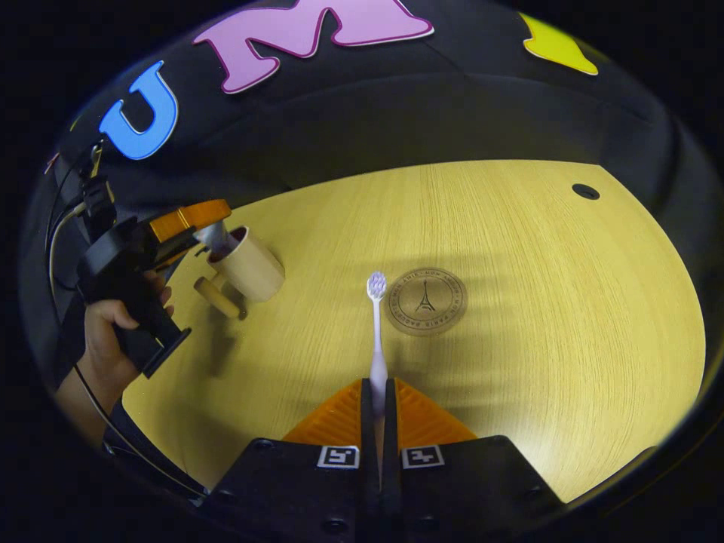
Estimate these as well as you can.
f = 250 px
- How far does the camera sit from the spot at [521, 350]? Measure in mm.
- 171 mm, roughly.
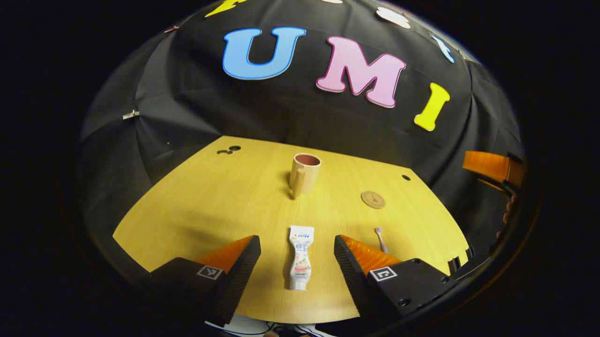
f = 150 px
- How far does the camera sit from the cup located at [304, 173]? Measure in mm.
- 348 mm, roughly.
